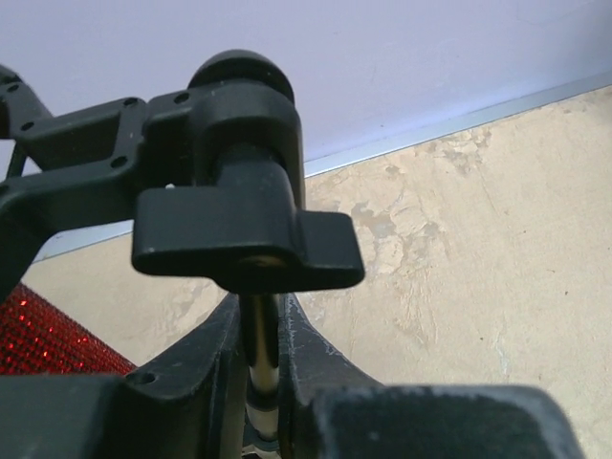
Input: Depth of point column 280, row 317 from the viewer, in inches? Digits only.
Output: 4.3
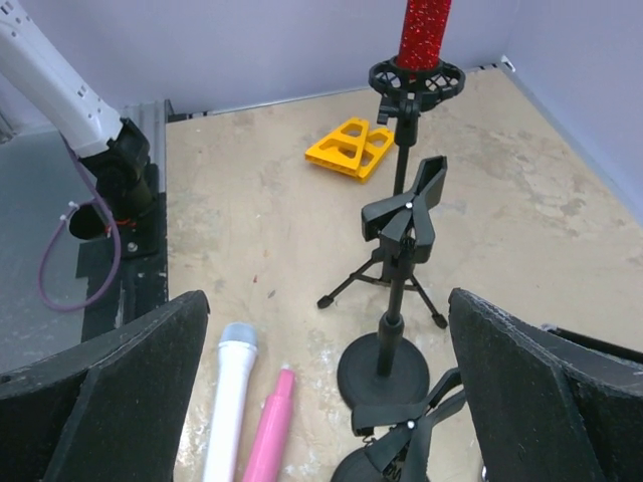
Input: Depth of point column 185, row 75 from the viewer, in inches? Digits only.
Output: 33.8
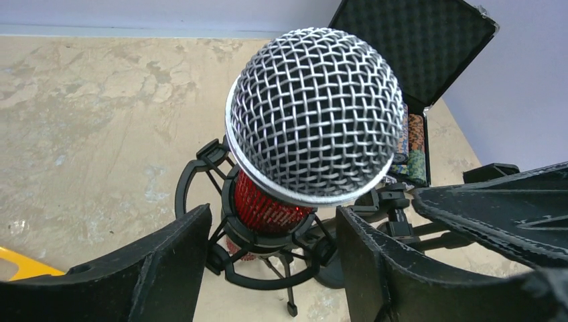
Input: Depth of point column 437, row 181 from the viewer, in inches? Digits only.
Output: 25.4
